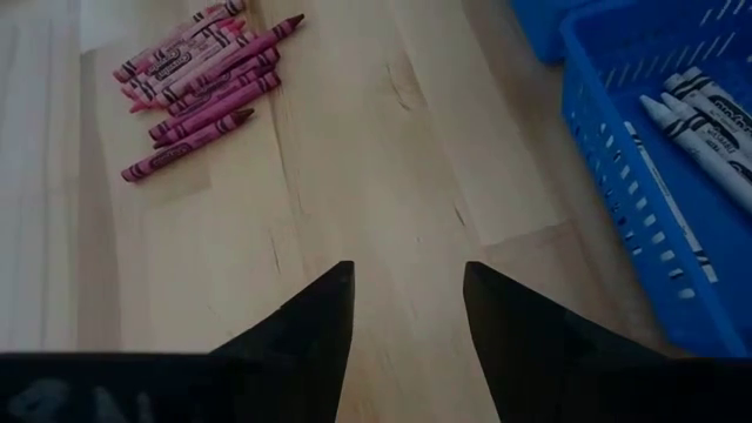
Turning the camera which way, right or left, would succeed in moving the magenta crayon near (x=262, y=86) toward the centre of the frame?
Left.
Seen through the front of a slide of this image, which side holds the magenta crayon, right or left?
Left.
